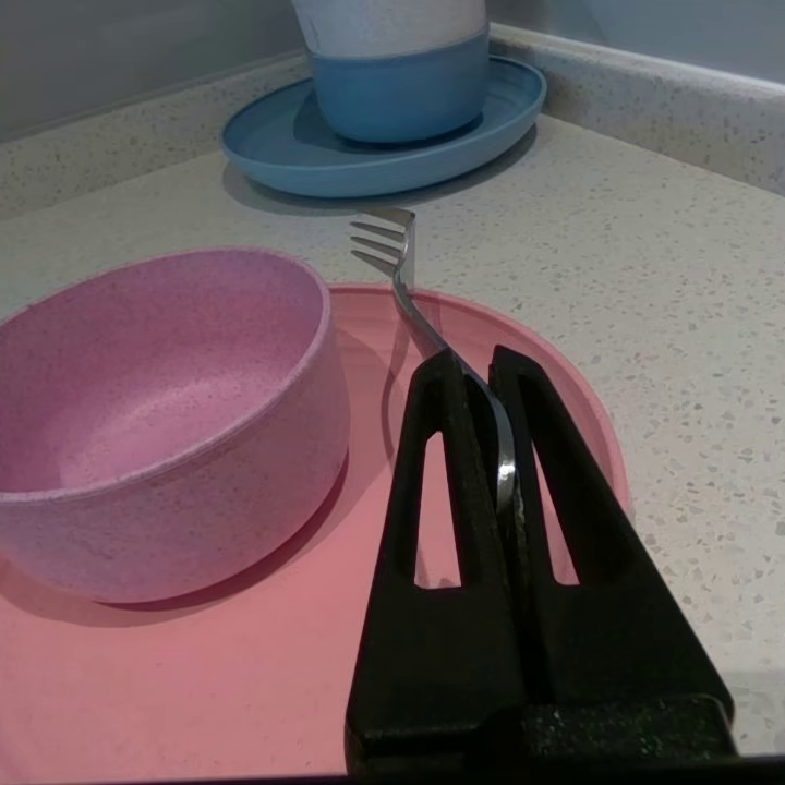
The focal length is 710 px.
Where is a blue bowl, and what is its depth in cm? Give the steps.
Pixel: (395, 99)
Edge pixels: (320, 103), (487, 79)
Span in the image = sqrt((487 - 320)^2 + (103 - 79)^2) = 169 px
Real span: about 10.6 cm
Depth = focal length * real span / span in the image = 710 * 10.6 / 169 = 44.5 cm
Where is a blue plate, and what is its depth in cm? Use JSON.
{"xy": [282, 145], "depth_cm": 47.7}
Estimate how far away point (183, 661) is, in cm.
18.8
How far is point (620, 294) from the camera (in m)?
0.312
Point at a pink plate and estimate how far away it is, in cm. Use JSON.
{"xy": [7, 683], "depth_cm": 18.6}
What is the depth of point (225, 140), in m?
0.444
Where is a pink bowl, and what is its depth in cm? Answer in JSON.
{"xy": [128, 439], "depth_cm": 25.2}
